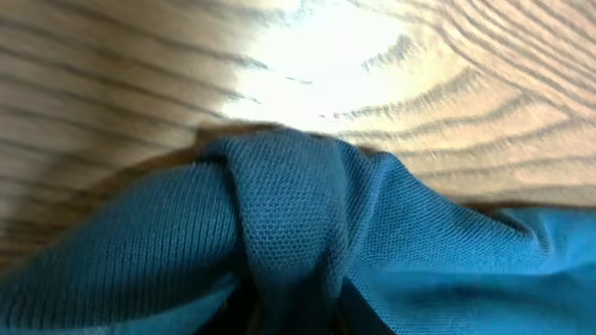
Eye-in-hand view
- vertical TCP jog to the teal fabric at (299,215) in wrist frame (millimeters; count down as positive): -27
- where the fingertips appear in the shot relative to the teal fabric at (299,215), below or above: below
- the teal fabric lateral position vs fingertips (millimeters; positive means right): 1
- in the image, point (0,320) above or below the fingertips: below
